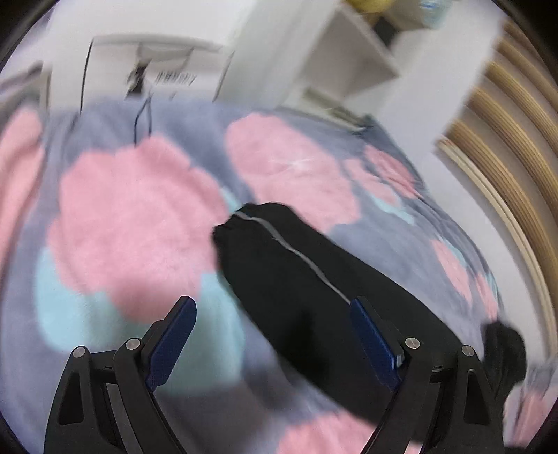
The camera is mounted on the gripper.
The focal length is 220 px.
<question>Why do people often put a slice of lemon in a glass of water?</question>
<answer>They do it to give the water a fresh, slightly sour taste.</answer>
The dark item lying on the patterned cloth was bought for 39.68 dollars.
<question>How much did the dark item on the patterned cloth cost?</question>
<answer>The dark item cost 39.68 dollars.</answer>
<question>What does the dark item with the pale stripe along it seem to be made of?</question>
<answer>Some kind of fabric</answer>
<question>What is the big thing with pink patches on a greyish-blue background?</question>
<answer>It looks like a piece of patterned bedding, such as a quilt or bedspread.</answer>
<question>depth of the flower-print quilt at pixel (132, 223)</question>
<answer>16.1 centimeters.</answer>
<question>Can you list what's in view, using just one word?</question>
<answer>Bedding</answer>
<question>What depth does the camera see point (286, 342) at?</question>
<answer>15.3 centimeters.</answer>
